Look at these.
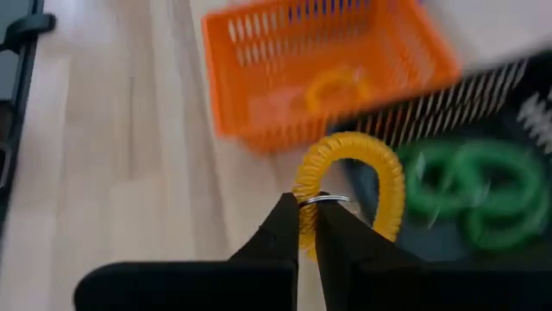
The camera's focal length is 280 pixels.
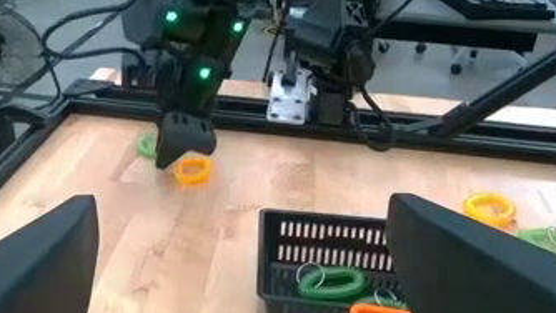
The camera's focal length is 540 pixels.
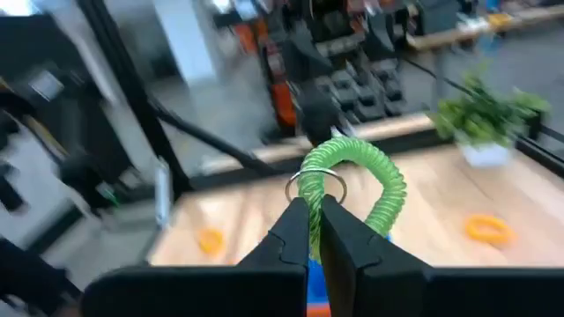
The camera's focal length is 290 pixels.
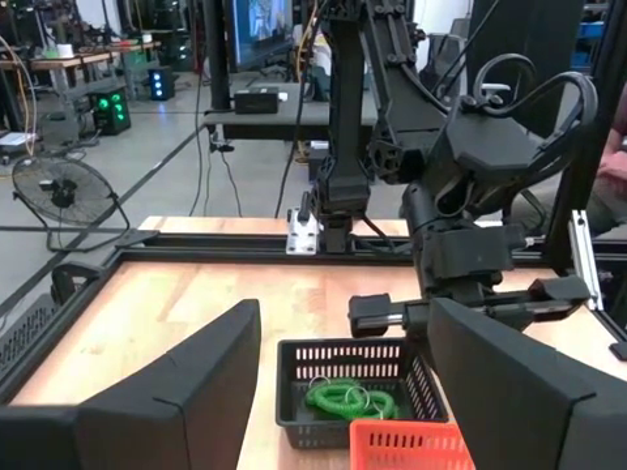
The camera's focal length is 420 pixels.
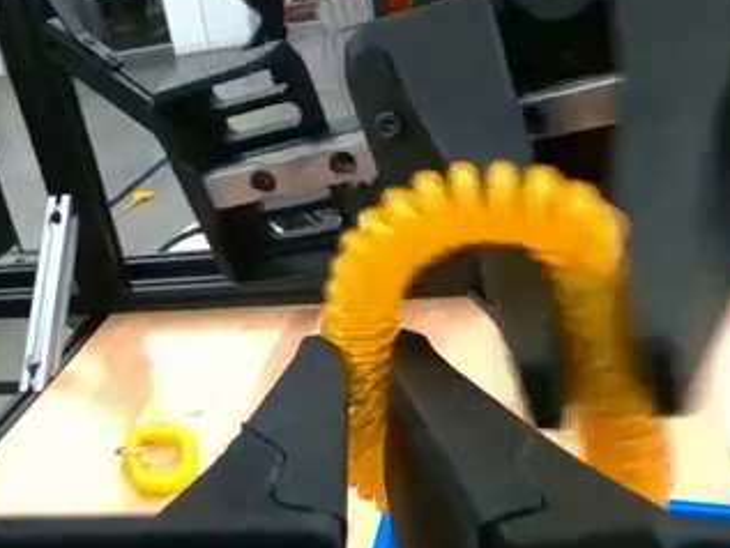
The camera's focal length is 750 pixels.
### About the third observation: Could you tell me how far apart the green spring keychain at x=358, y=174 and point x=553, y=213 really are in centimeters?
Looks like 30.0 cm.

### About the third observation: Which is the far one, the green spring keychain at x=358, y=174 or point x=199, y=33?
I think point x=199, y=33.

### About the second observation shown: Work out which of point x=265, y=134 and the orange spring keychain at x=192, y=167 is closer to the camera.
That would be the orange spring keychain at x=192, y=167.

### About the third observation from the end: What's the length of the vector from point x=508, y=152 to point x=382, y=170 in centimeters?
51.5 cm or so.

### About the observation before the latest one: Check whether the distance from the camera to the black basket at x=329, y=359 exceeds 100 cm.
No

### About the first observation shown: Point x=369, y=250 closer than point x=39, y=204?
Yes

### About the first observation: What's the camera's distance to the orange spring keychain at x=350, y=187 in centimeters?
The depth is 19.6 cm.

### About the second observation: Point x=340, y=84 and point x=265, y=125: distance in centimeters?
It comes to 11.3 cm.

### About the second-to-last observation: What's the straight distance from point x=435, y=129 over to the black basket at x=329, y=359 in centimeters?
27.1 cm

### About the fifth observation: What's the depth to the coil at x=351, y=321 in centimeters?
Around 9.6 cm.

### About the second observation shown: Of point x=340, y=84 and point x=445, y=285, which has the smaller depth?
Point x=445, y=285, I think.

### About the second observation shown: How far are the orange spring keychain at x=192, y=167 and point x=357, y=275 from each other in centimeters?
approx 23.8 cm

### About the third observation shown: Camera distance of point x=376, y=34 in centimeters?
Around 30.9 cm.

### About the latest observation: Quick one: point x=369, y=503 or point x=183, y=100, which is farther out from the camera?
point x=369, y=503

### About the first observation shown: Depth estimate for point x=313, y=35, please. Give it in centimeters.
That's 24.2 cm.

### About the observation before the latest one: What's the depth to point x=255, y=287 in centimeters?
Close to 64.8 cm.

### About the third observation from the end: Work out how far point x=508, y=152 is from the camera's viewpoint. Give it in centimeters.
That's 48.7 cm.

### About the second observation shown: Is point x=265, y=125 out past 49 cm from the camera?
Yes

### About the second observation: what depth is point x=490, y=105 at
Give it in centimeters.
That's 71.3 cm.

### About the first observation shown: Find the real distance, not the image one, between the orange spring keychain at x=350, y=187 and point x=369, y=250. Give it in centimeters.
They're about 13.8 cm apart.

